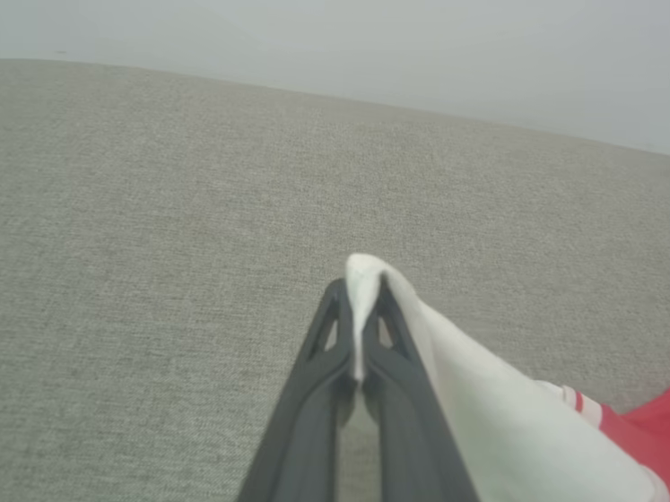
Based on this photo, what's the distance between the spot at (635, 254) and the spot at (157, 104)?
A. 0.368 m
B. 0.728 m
A

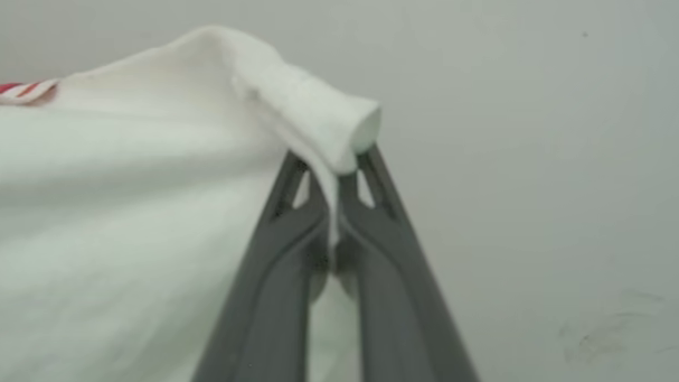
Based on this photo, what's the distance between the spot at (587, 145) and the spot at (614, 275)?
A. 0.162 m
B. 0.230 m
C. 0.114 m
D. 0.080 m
C

